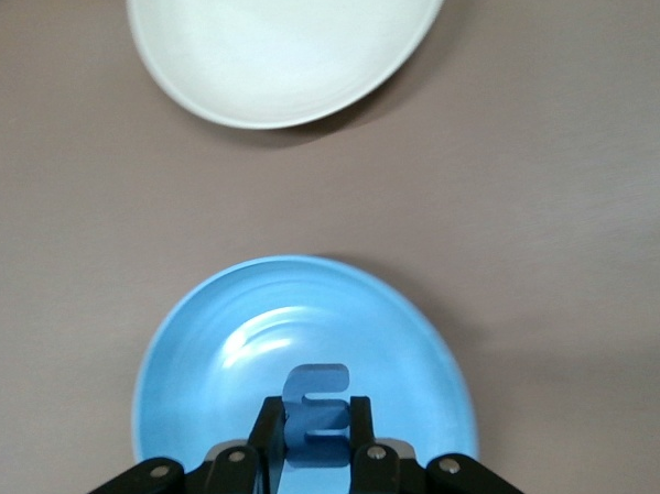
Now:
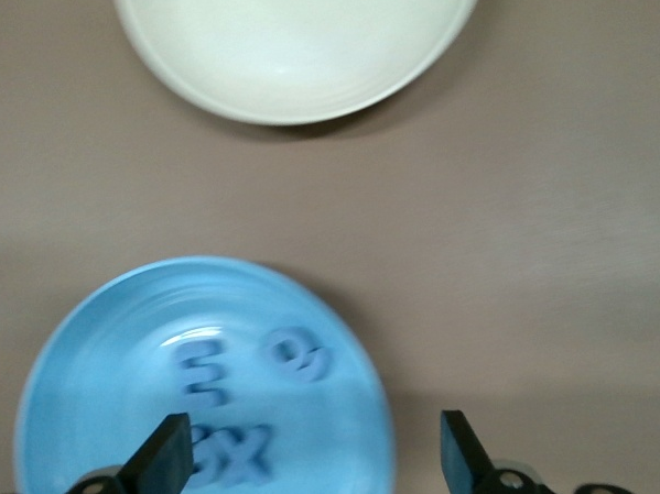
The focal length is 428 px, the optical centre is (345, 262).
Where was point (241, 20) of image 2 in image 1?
[247, 43]
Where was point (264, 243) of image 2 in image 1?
[309, 238]
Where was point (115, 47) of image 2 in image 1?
[146, 97]
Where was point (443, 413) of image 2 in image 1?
on the gripper
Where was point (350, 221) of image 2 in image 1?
[383, 199]
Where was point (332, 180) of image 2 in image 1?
[357, 166]
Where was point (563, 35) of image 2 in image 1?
out of view
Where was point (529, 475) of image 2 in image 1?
on the gripper
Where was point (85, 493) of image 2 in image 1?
on the gripper
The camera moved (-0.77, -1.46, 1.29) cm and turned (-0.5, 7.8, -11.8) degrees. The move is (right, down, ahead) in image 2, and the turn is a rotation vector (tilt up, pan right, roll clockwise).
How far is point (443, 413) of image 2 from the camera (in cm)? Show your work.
Same point in image 1: it moves with the camera, so can't triangulate
Depth ≈ 14.4 cm
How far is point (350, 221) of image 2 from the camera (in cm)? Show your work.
Same point in image 1: (383, 199)
Lens distortion: small
With the camera's turn undone = (383, 199) rotated by (0.5, -7.8, 11.8) degrees = (337, 199)
Shift in y = 199 − 221 = -22 px
Pixels from centre = 199 − 262 = -63 px
Depth = (focal length × move down − pixels from centre × move ahead) / shift = (428 × (-1.46) − (-63) × 1.29) / (-22) = (-624.88 − (-81.27)) / (-22) = -543.61 / (-22) = 24.7 cm
